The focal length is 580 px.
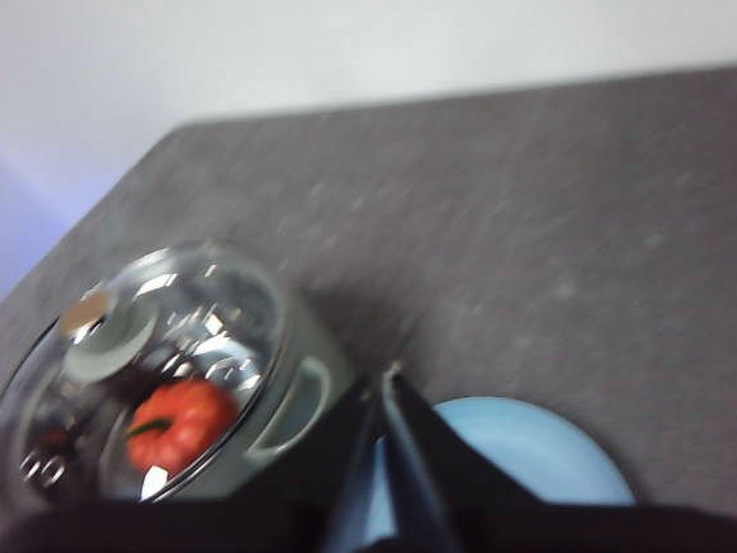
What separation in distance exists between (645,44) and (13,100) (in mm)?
1218

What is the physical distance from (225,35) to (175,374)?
1.936 feet

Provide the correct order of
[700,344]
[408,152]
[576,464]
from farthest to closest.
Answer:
[408,152], [700,344], [576,464]

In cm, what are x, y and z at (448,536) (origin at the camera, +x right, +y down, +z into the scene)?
(1.0, 3.2, 7.3)

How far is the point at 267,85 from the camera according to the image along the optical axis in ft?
3.055

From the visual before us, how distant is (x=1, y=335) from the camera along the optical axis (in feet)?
2.594

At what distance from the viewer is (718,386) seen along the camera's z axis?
1.291 feet

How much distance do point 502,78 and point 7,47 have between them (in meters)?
0.940

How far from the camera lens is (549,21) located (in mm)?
674

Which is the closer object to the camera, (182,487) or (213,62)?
(182,487)

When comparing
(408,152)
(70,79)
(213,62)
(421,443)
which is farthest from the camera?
(70,79)

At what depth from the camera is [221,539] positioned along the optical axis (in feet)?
0.175

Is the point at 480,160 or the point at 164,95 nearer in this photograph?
the point at 480,160

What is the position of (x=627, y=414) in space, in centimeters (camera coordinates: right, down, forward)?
(18.0, 9.6, 40.4)

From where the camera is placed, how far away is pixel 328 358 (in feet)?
1.405

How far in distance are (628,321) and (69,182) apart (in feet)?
4.463

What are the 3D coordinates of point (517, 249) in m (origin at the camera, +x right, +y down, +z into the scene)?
(0.140, -0.025, 0.549)

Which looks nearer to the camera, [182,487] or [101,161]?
[182,487]

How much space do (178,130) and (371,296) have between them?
66.1 centimetres

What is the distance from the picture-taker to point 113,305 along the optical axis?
1.245ft

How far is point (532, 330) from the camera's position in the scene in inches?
18.97

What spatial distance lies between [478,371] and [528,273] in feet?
0.362

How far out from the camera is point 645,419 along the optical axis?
0.398 m
